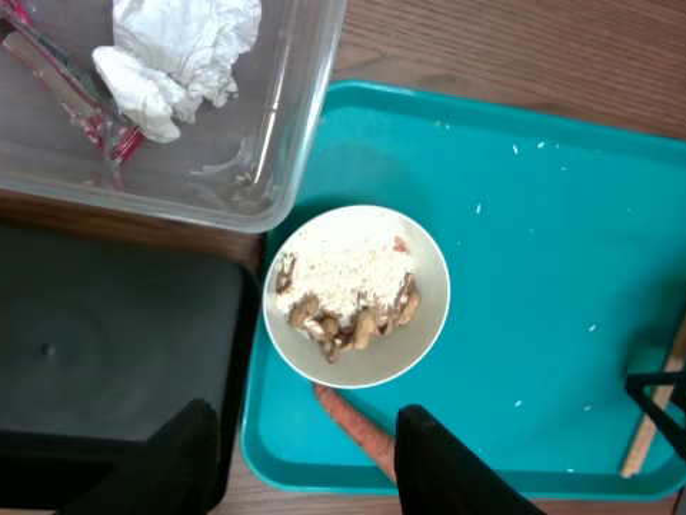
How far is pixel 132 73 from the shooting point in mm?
226

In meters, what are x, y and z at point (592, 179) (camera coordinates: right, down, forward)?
(0.187, -0.059, 0.362)

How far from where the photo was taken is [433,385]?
372 millimetres

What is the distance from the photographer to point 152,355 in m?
0.315

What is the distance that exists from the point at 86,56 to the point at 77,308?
0.159 metres

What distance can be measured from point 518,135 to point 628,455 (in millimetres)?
310

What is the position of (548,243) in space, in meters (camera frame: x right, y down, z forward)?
(0.156, -0.010, 0.365)

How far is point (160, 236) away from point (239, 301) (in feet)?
0.226

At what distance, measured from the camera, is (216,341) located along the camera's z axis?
1.061ft

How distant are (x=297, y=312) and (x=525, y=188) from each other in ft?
0.624

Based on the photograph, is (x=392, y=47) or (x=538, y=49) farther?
(x=538, y=49)

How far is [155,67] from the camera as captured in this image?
245mm

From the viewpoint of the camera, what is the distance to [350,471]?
1.217 ft

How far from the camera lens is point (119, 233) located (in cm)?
29.6

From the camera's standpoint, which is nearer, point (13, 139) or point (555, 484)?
point (13, 139)

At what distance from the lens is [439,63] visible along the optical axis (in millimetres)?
319

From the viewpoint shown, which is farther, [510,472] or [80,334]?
[510,472]

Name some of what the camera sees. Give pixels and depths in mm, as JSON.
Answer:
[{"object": "red wrapper", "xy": [65, 86], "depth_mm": 214}, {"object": "crumpled white tissue", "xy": [179, 57], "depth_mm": 248}]
